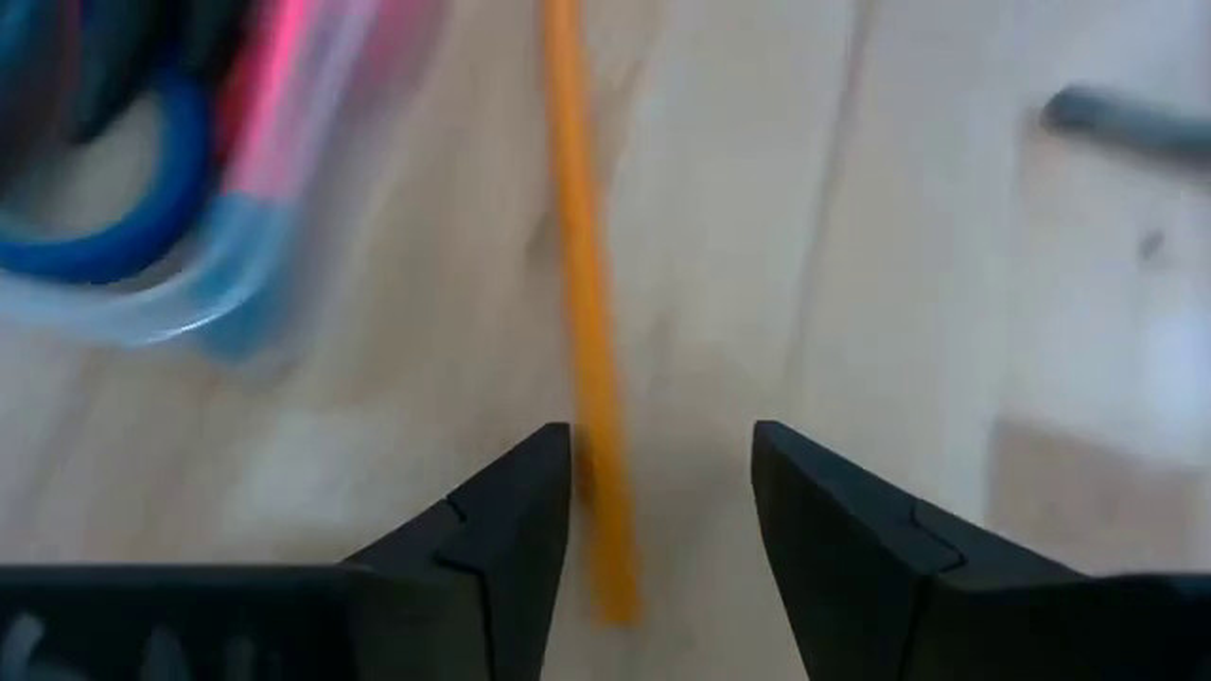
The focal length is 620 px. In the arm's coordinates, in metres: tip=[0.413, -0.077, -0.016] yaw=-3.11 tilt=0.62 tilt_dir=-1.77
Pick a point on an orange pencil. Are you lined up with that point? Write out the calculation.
Orange pencil: pixel (583, 284)
Where the gripper would land if lowered straight down: (666, 453)
Offset right in the picture ~ -0.015 m
Offset up in the picture ~ 0.028 m
Picture right, in the arm's axes = (cos(yaw), sin(yaw)) = (cos(-3.11), sin(-3.11)) = (-1.000, -0.032)
Picture up, in the arm's axes = (-sin(yaw), cos(yaw)) = (0.032, -1.000)
Move = offset right * picture right + offset up * picture up = -0.015 * (-1.000, -0.032) + 0.028 * (0.032, -1.000) = (0.016, -0.028) m
Goal = tip + move = (0.413, -0.077) + (0.016, -0.028) = (0.429, -0.105) m
Distance to move = sqrt(0.016**2 + (-0.028)**2) = 0.032 m
Lined up (within 0.02 m)? 0.032 >= 0.02, so no
